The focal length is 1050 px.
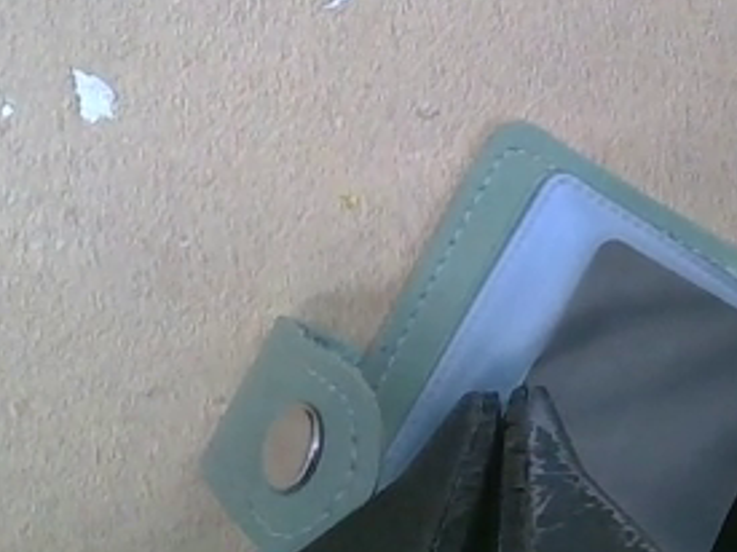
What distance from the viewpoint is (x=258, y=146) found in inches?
5.89

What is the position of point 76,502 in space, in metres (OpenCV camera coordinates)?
(-0.039, 0.031, 0.154)

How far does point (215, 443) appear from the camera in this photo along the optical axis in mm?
155

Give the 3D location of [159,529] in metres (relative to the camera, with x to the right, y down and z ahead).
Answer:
(-0.029, 0.036, 0.155)

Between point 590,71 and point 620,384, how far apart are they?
0.048 meters

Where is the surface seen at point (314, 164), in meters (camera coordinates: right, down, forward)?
(-0.007, -0.016, 0.151)

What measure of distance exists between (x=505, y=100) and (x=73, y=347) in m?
0.069

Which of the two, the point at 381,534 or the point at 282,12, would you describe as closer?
the point at 381,534

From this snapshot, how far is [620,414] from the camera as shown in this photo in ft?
0.516

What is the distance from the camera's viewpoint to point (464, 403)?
13.4 cm

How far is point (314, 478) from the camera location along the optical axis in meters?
0.156

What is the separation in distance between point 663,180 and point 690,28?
0.078ft

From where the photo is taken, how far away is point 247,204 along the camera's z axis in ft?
0.494

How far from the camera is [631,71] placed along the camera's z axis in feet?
0.500

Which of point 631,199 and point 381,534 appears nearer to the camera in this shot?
point 381,534

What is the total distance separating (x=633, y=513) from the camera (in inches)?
6.25

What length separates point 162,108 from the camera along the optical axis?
0.148m

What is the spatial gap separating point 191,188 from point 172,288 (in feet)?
0.046

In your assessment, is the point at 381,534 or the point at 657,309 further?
the point at 657,309

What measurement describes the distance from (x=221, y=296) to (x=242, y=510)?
0.031 m

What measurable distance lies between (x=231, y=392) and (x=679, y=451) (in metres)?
0.068
